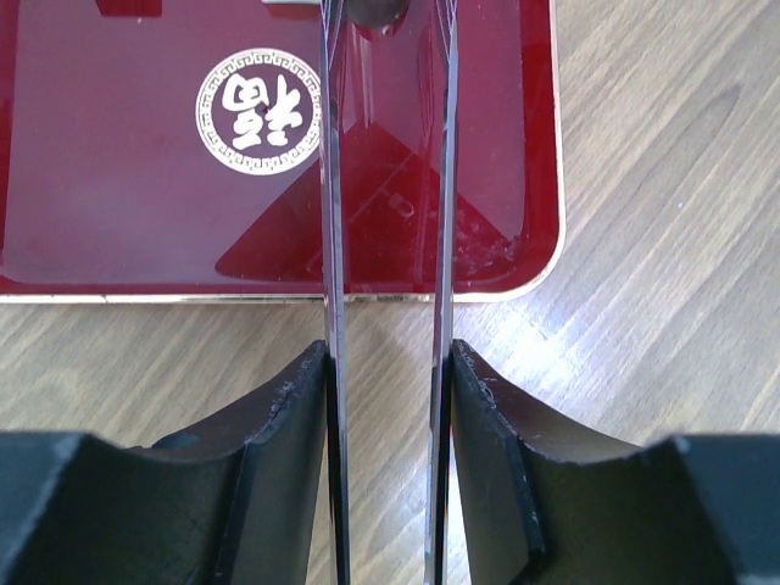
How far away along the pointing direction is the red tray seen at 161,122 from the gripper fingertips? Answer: Around 10.1 cm.
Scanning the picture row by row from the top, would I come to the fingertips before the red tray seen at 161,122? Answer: No.
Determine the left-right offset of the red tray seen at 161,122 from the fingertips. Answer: Left by 9.4 cm.
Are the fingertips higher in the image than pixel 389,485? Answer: Yes.
